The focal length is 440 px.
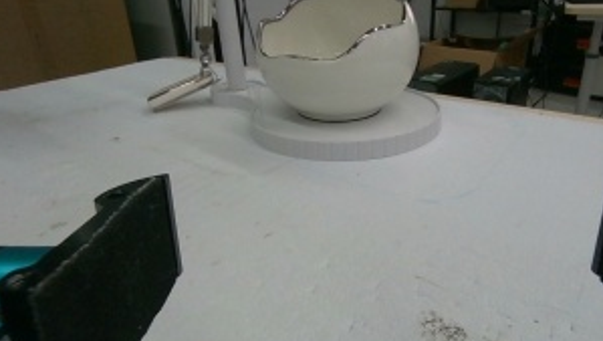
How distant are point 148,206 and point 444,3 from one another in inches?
118.99

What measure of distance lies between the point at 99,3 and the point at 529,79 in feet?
5.563

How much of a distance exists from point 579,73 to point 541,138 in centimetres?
229.8

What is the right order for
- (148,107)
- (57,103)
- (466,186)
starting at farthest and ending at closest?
(57,103)
(148,107)
(466,186)

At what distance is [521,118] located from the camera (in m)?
0.375

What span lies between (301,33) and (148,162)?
0.569 ft

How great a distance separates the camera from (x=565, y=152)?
0.306 meters

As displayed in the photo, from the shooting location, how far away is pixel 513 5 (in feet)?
8.125

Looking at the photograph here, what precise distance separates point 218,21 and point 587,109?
5.423 feet

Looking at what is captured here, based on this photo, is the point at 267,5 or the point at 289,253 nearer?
the point at 289,253

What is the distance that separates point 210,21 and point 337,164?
0.745 feet

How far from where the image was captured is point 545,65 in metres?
2.277

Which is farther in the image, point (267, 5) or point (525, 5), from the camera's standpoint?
point (525, 5)

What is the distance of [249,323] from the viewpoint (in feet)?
0.603

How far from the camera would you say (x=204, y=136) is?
0.391 metres

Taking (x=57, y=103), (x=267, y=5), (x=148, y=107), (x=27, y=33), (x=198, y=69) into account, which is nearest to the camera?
(x=148, y=107)

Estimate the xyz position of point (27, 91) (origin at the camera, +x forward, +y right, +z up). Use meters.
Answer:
(0.599, -0.355, 0.102)

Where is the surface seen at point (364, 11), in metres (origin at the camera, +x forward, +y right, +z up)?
(0.379, 0.055, 0.139)

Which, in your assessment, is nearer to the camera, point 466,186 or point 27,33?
point 466,186

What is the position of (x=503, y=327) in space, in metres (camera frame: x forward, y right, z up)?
(0.167, 0.080, -0.063)

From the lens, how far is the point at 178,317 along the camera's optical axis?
0.628ft

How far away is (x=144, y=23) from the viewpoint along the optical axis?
222.8cm

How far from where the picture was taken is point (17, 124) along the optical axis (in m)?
0.468
